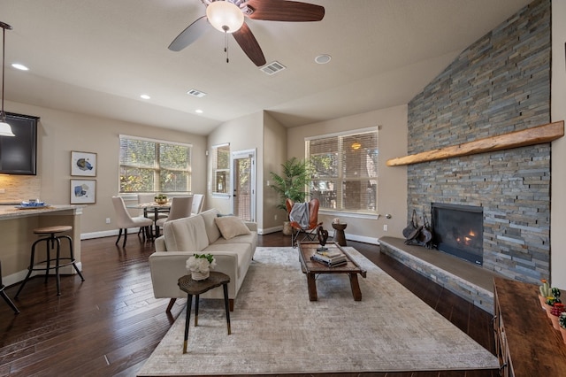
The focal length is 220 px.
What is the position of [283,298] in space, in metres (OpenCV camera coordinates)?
(0.00, 1.19, 2.37)

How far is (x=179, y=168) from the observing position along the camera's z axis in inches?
259

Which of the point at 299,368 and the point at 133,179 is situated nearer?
the point at 299,368

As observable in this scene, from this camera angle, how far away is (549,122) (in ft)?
6.73

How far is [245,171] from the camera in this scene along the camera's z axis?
592 cm

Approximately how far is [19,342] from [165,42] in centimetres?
333

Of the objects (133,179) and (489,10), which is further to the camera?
(133,179)

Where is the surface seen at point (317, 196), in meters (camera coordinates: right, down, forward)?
(0.89, 0.22, 5.73)

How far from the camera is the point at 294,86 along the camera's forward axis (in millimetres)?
4105

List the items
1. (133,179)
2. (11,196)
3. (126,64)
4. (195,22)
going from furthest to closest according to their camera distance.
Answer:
(133,179), (11,196), (126,64), (195,22)

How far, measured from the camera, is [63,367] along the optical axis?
1473 mm

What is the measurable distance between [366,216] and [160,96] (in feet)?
16.7

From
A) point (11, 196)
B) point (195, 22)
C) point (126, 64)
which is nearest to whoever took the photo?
point (195, 22)

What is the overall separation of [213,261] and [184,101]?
4.28 m

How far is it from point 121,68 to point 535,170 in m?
5.50

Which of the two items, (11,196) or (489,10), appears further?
(11,196)

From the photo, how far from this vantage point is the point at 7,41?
110 inches

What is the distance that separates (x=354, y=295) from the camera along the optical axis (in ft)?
7.77

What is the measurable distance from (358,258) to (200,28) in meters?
3.81

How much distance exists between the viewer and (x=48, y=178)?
4.50m

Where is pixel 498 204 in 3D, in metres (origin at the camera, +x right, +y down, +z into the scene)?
(2.51, 0.19, 2.54)

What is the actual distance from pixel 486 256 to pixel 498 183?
34.9 inches

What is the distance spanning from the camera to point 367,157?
4.93m
